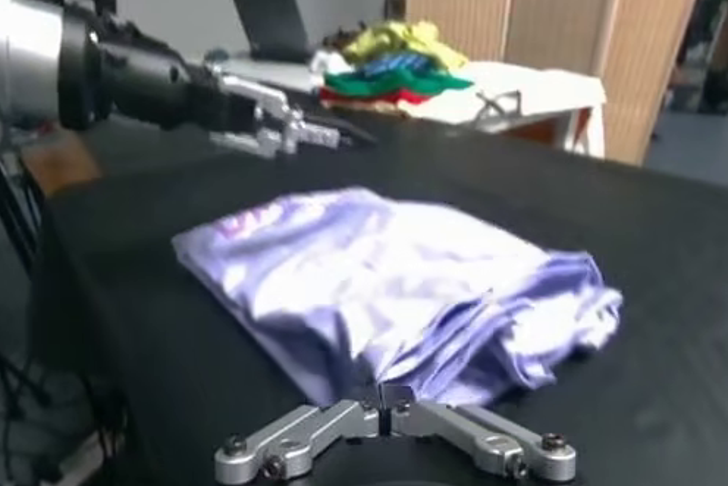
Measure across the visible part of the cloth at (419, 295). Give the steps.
True size ≈ 25.4 cm
Edge pixels: (218, 297), (619, 294)
Size in the image = √((619 - 218)² + (297 - 294)²) = 401 px
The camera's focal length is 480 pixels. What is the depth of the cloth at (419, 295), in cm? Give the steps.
Depth = focal length · true size / size in the image = 480 · 25.4 / 401 = 30.4 cm
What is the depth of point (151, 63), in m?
0.27
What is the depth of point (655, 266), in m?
0.38
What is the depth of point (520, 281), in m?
0.28
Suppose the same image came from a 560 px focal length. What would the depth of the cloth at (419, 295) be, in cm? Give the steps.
Depth = focal length · true size / size in the image = 560 · 25.4 / 401 = 35.5 cm
